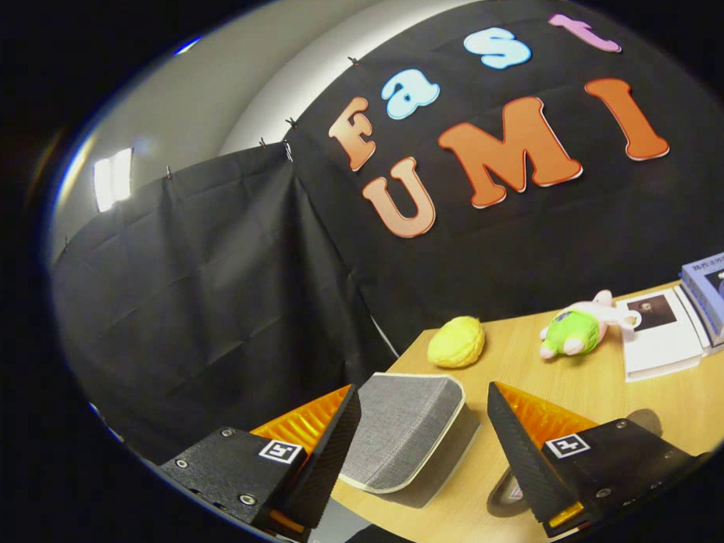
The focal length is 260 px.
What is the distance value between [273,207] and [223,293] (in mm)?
544

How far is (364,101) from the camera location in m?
0.847

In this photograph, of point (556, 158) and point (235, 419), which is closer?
point (556, 158)

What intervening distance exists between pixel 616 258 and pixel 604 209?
0.164 m

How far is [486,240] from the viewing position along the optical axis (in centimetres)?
73.4

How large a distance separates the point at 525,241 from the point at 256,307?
1041mm

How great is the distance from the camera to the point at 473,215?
73.3cm

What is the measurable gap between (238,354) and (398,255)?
821 millimetres

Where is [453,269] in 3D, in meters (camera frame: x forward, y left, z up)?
(0.875, -0.325, 0.011)

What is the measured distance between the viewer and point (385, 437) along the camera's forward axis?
286 mm

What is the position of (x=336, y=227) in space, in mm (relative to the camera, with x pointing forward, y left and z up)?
(1270, 135, 249)

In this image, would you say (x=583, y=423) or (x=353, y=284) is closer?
(x=583, y=423)

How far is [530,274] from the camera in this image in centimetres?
65.8

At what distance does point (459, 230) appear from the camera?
79.5 cm

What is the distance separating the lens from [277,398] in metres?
0.903

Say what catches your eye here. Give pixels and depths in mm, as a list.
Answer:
- plush toy (579, 329): 335 mm
- wooden table (618, 395): 211 mm
- pale edging (442, 444): 275 mm

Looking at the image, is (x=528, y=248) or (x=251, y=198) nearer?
(x=528, y=248)

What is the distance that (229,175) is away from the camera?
1.183 m
